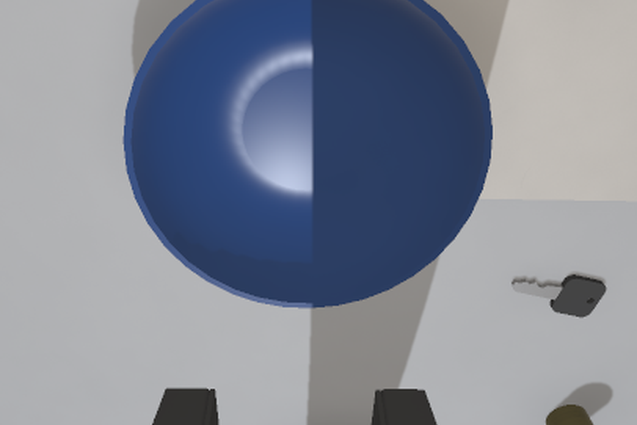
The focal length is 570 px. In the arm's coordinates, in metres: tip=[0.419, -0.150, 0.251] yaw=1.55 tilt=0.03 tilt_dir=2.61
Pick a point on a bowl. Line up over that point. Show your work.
Bowl: at (308, 137)
Spot straight below the gripper: (292, 128)
Error right in the picture ~ 0.007 m
Error up in the picture ~ -0.004 m
Picture right, in the arm's axes = (cos(yaw), sin(yaw)) = (cos(1.55), sin(1.55)) = (0.021, 1.000)
Picture up, in the arm's axes = (-sin(yaw), cos(yaw)) = (-1.000, 0.021)
Move = error right * picture right + error up * picture up = 0.007 * (0.021, 1.000) + (-0.004) * (-1.000, 0.021) = (0.004, 0.007) m
New position = tip + move = (0.419, -0.150) + (0.004, 0.007) = (0.423, -0.143) m
Distance to move = sqrt(0.004**2 + 0.007**2) = 0.008 m
Lined up already (within 0.02 m)? 0.008 < 0.02, so yes
